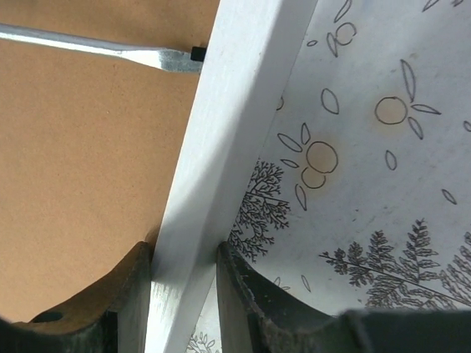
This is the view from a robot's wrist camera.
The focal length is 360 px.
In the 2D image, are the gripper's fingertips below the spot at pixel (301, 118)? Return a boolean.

true

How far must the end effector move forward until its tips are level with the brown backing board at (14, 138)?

3 in

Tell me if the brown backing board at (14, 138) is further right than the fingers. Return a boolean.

false

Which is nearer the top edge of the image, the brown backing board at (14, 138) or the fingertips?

the brown backing board at (14, 138)

